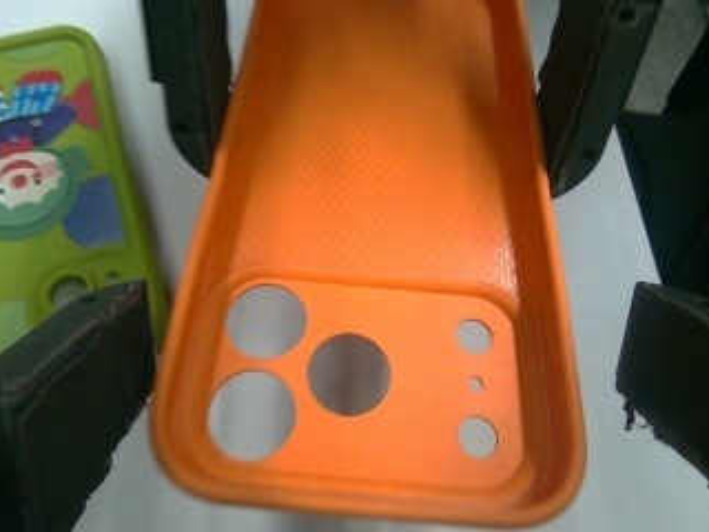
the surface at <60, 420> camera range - 7 cm
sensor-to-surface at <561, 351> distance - 8 cm
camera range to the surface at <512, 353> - 8 cm
